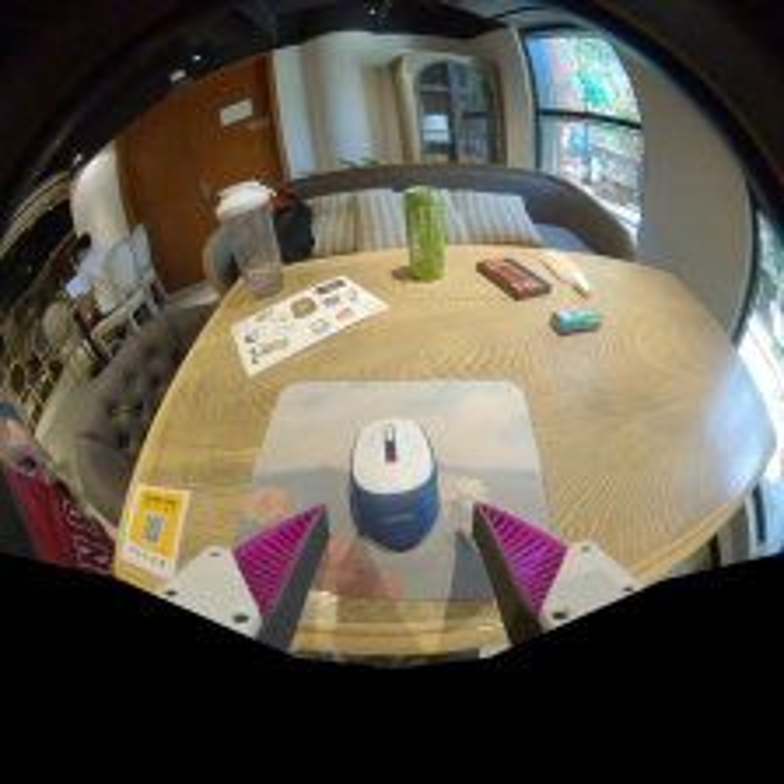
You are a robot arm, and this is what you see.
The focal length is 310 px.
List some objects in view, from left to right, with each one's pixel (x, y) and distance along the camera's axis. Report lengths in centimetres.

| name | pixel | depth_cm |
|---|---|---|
| clear plastic tumbler | [243, 211] | 36.7 |
| white sticker sheet | [281, 330] | 41.4 |
| striped cushion | [330, 215] | 121.1 |
| striped cushion | [379, 222] | 108.7 |
| blue and white computer mouse | [393, 488] | 20.1 |
| green drink can | [425, 208] | 38.5 |
| striped cushion | [456, 232] | 107.6 |
| mouse pad | [481, 432] | 27.0 |
| striped cushion | [488, 218] | 108.5 |
| black and red box | [512, 278] | 44.0 |

